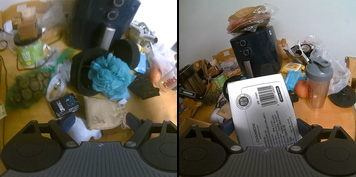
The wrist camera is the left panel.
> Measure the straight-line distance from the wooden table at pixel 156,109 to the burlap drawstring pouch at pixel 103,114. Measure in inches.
10.5
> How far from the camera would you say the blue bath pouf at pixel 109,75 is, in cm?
25.5
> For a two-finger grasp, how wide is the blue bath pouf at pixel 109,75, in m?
0.124
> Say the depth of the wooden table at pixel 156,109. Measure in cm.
38.1
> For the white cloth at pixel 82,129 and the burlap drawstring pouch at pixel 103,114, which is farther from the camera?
burlap drawstring pouch
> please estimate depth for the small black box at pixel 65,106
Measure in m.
0.246
